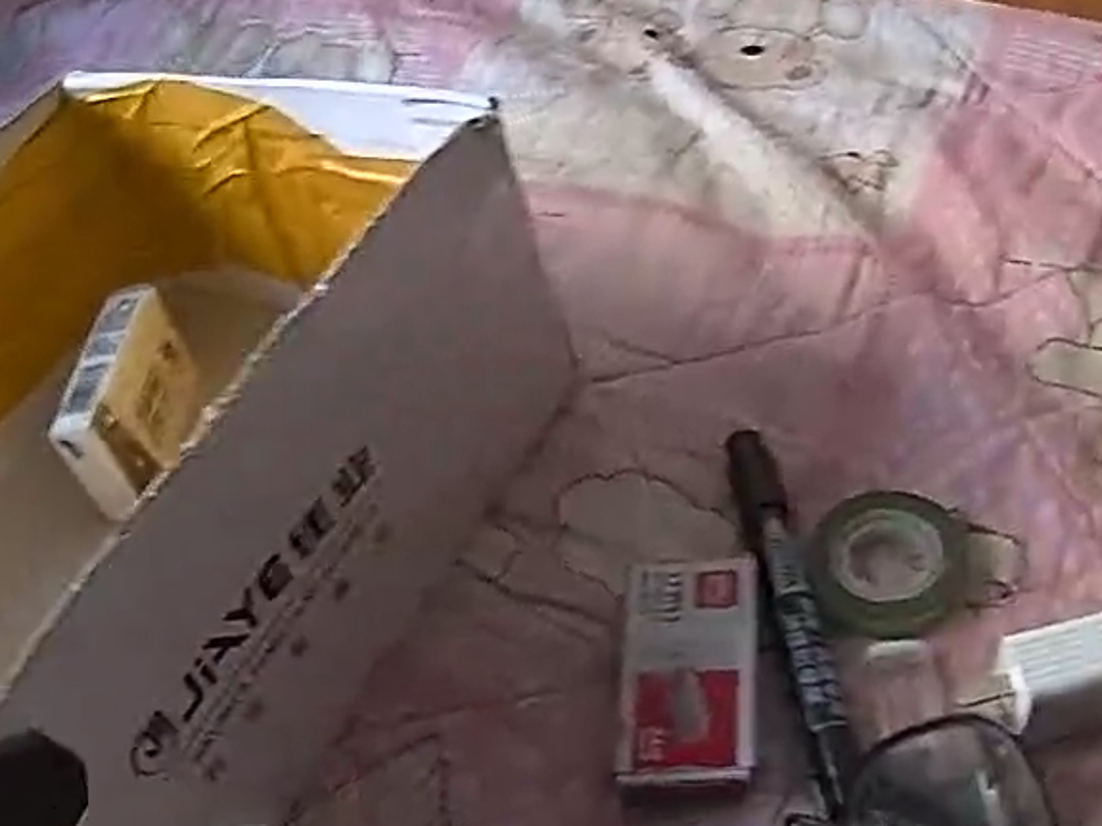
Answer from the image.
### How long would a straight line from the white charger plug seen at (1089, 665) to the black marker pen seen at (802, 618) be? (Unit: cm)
8.3 centimeters

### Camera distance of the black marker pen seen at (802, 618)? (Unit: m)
0.329 meters

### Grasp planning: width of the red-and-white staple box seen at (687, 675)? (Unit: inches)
1.5 inches

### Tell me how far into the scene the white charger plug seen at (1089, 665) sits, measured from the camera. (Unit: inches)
11.1 inches

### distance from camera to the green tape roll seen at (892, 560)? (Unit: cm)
34.1 centimeters

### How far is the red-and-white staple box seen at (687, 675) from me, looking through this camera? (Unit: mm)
320 millimeters

